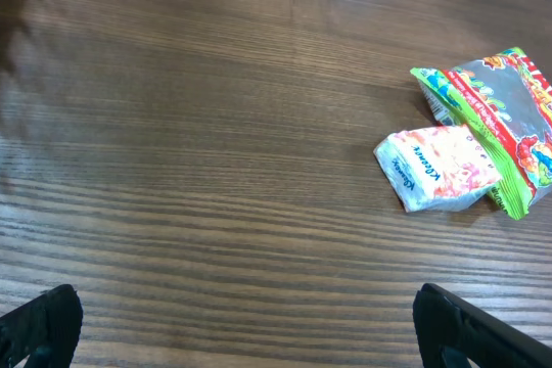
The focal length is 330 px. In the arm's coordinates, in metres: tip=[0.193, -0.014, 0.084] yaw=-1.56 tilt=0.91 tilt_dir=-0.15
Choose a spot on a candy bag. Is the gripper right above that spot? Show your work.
Candy bag: at (492, 95)
Going straight down, the gripper lands at: (213, 319)
Gap right in the image: about 0.202 m
Gap up in the image: about 0.160 m
Image right, in the arm's axes = (cos(yaw), sin(yaw)) = (cos(-1.56), sin(-1.56)) = (0.011, -1.000)
Image up, in the arm's axes = (-sin(yaw), cos(yaw)) = (1.000, 0.011)
Move = gap right * image right + gap up * image up = 0.202 * (0.011, -1.000) + 0.160 * (1.000, 0.011) = (0.162, -0.200) m
New position = tip + move = (0.193, -0.014) + (0.162, -0.200) = (0.355, -0.214) m
Length of the move = sqrt(0.162^2 + (-0.200)^2) = 0.257 m
Lined up (within 0.02 m)? 0.257 >= 0.02, so no
